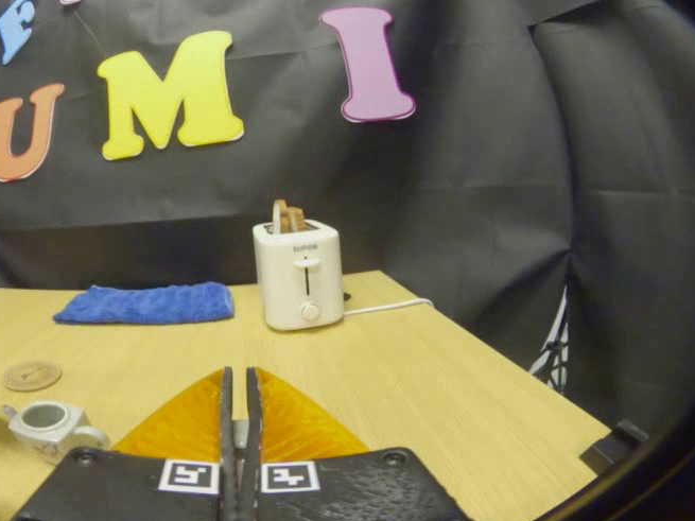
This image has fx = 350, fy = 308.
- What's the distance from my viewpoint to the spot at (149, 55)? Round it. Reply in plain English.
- In this image, the depth of the spot at (149, 55) is roughly 55 centimeters.
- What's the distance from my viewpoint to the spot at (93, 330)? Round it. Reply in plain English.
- In this image, the depth of the spot at (93, 330) is roughly 45 centimeters.
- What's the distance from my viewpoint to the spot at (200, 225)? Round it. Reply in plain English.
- In this image, the depth of the spot at (200, 225) is roughly 66 centimeters.
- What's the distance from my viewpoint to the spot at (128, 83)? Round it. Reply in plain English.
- In this image, the depth of the spot at (128, 83) is roughly 56 centimeters.
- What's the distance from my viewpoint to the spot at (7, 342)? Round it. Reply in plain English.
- In this image, the depth of the spot at (7, 342) is roughly 33 centimeters.
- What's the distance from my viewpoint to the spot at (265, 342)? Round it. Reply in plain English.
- In this image, the depth of the spot at (265, 342) is roughly 47 centimeters.
